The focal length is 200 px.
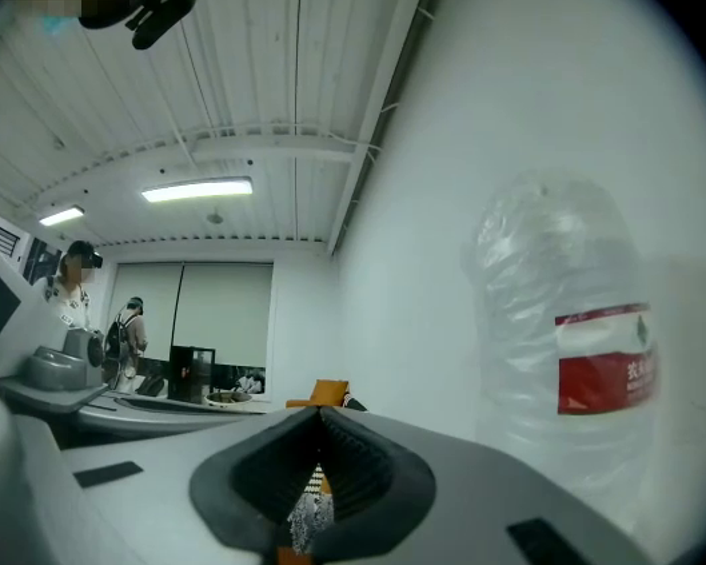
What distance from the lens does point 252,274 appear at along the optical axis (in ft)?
10.095

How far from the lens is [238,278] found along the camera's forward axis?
3.000 m

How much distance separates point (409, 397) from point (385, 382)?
1.047 ft

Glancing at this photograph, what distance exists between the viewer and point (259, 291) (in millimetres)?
3015

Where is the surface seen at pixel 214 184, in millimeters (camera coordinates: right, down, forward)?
(-1197, -909, 1483)

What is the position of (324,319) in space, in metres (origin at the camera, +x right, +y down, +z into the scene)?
(-0.406, 0.546, 2.890)

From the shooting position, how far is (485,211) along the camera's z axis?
0.899 feet

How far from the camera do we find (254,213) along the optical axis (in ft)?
8.190

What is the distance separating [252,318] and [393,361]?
247.6 centimetres

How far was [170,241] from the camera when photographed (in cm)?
274.2

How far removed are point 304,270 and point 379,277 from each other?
1858 millimetres

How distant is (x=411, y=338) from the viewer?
1016mm

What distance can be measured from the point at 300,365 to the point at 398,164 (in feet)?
8.436

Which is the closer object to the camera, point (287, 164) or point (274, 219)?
point (287, 164)

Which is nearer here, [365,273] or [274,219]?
[365,273]

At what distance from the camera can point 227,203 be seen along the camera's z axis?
2243mm

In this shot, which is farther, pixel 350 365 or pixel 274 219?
pixel 274 219

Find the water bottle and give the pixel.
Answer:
[573, 351]
